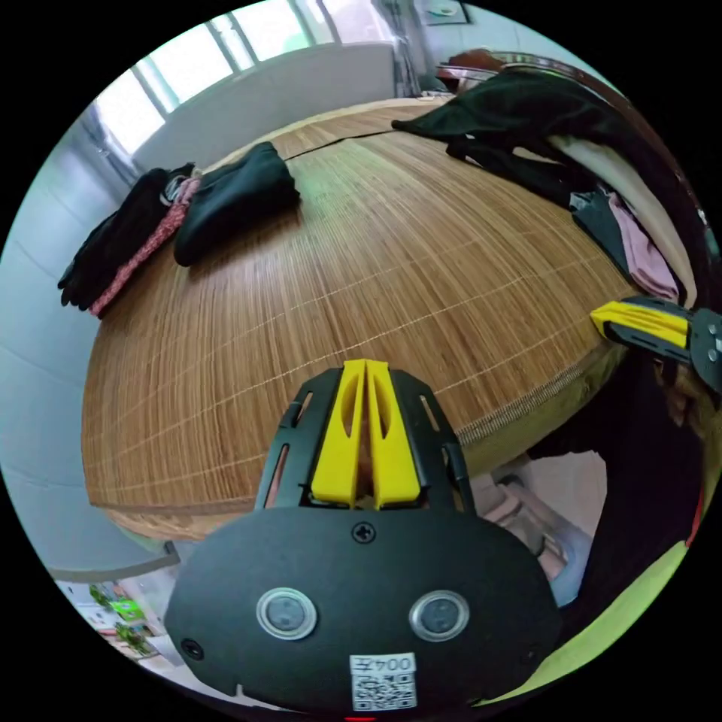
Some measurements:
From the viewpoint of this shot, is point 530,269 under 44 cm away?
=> Yep
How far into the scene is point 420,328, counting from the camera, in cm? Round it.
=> Close to 18 cm.
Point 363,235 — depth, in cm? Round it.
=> Estimated at 23 cm.
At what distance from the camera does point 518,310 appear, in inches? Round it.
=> The camera is 7 in from point 518,310.
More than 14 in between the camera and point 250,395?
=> Nope
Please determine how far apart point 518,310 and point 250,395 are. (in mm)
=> Straight line: 275 mm.
